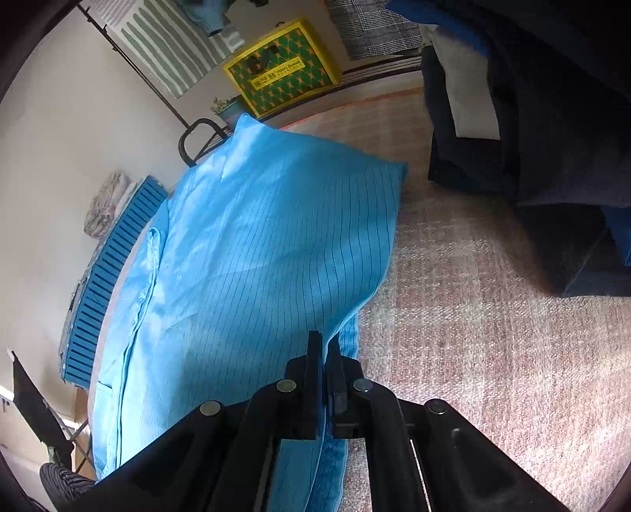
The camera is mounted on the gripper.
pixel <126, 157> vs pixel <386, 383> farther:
pixel <126, 157>
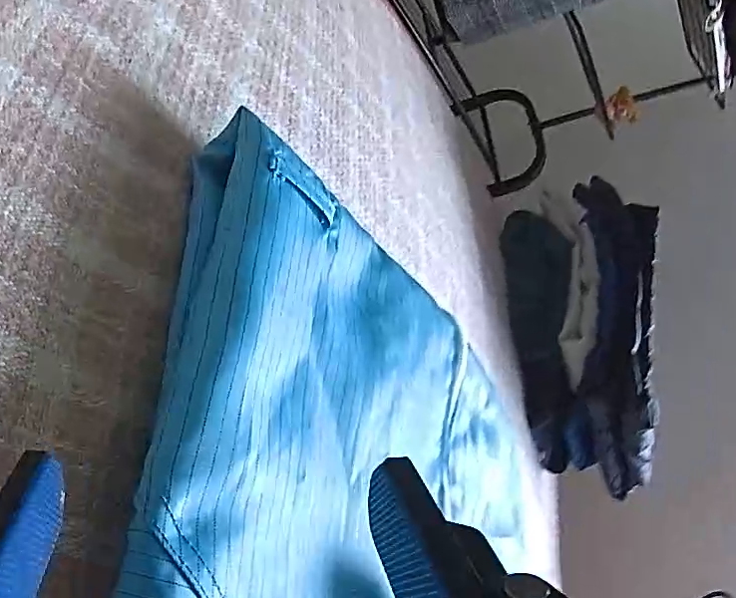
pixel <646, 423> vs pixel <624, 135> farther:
pixel <624, 135>
